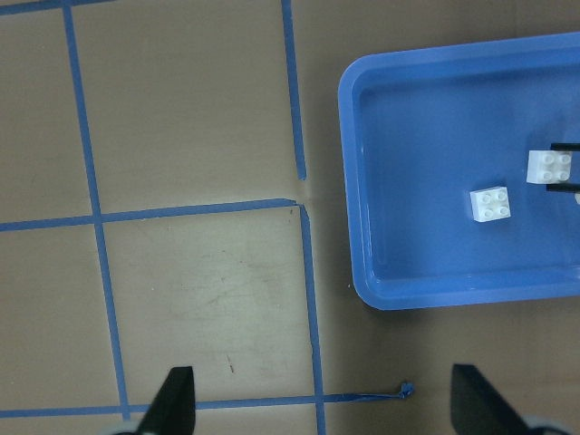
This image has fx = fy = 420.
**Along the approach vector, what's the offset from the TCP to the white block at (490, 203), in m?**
0.292 m

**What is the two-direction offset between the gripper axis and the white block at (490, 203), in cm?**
19.5 cm to the right, 4.2 cm up

